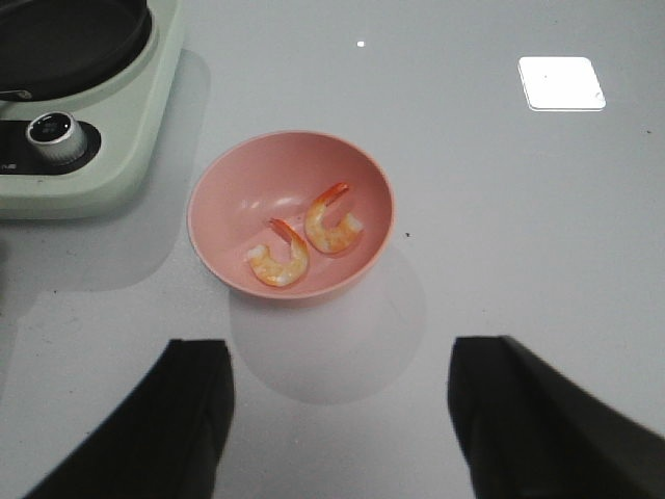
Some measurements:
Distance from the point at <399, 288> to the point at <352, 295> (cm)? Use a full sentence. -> Measured point to point, the point at <352, 295> and the point at <399, 288> are 3.4 cm apart.
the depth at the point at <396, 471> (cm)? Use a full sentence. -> Relative to the camera, the point at <396, 471> sits at a depth of 30.1 cm.
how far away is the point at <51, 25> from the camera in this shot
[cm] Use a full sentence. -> The range from the camera to the point at <51, 25> is 44.2 cm.
